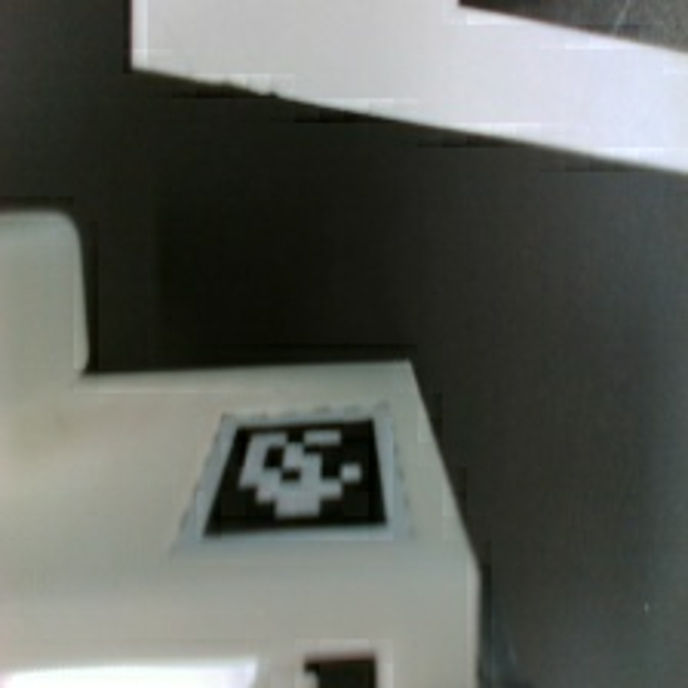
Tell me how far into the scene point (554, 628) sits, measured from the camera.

9.5 cm

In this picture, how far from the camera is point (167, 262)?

8.4 cm

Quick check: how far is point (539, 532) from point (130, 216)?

8.0 cm

